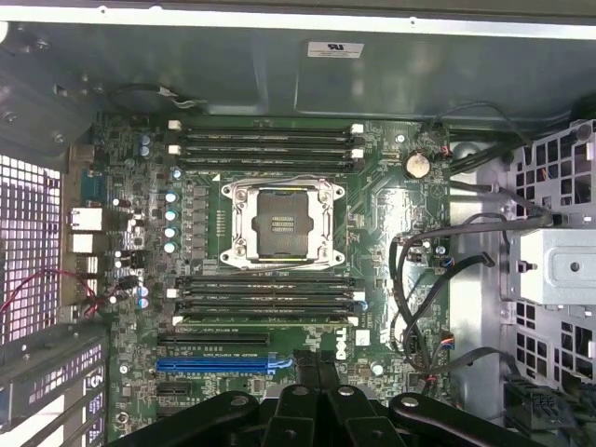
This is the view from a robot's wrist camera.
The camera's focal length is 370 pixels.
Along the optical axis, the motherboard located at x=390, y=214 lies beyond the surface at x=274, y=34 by 142 millimetres.
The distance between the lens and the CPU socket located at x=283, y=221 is 308 millimetres.
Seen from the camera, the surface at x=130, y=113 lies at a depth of 303 millimetres.
